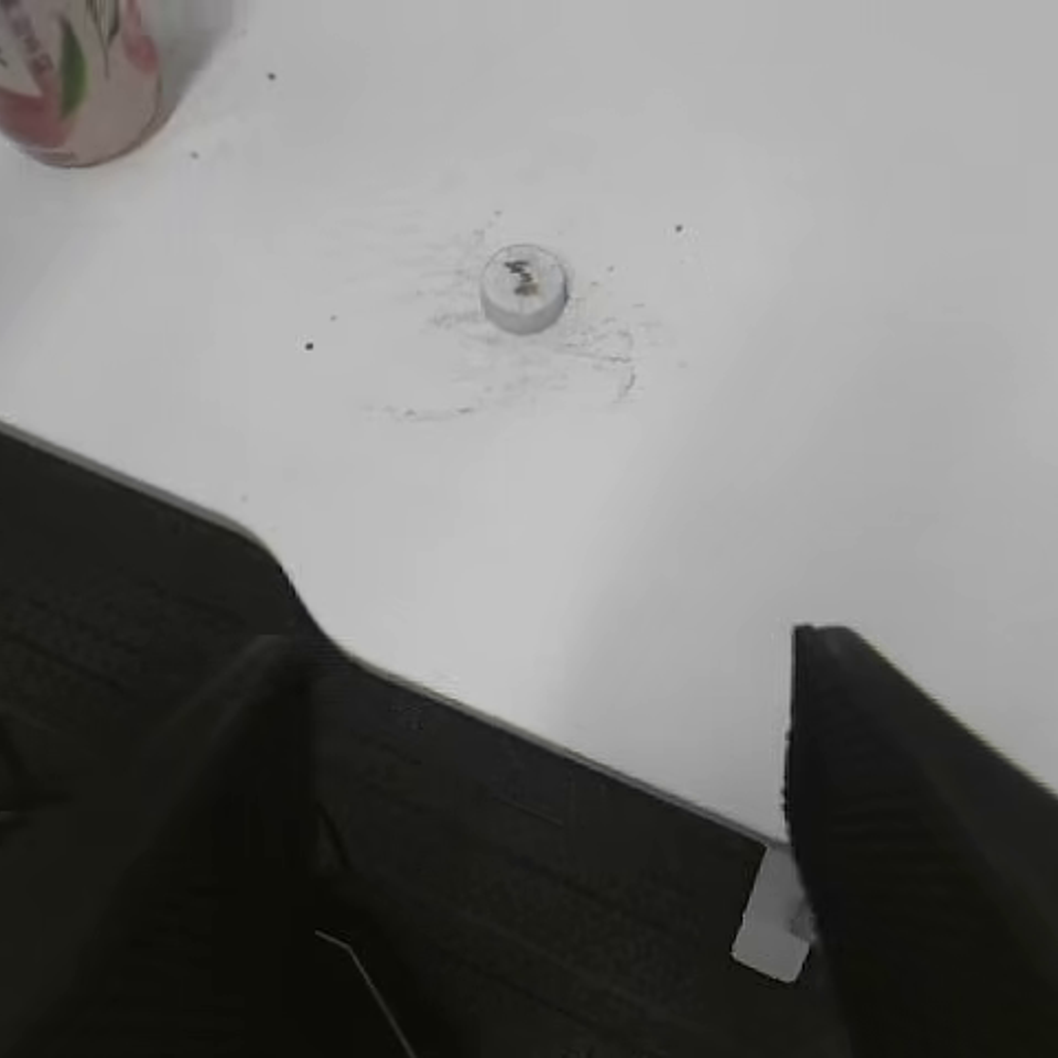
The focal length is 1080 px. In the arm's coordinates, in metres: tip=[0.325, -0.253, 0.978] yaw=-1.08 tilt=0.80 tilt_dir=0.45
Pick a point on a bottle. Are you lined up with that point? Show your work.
Bottle: at (62, 71)
Spot straight below the gripper: (495, 895)
Error right in the picture ≈ -0.150 m
Error up in the picture ≈ 0.239 m
Picture right, in the arm's axes = (cos(yaw), sin(yaw)) = (cos(-1.08), sin(-1.08)) = (0.471, -0.882)
Picture up, in the arm's axes = (-sin(yaw), cos(yaw)) = (0.882, 0.471)
Move = error right × picture right + error up × picture up = -0.150 × (0.471, -0.882) + 0.239 × (0.882, 0.471) = (0.140, 0.245) m
Target = tip + move = (0.325, -0.253) + (0.140, 0.245) = (0.465, -0.008) m
Length of the move = √(0.140² + 0.245²) = 0.282 m
Lined up (within 0.02 m)? 0.282 ≥ 0.02, so no
